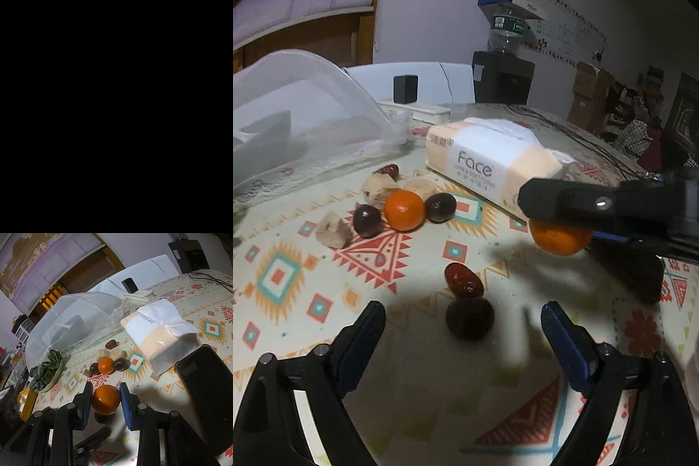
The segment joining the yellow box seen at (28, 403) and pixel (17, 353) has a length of 62 inches.
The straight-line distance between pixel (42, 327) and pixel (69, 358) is 11 inches.
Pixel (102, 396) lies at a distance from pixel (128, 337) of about 8 inches.
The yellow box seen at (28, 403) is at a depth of 12 inches.
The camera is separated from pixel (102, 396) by 4 inches.
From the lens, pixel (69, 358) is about 16 inches away.
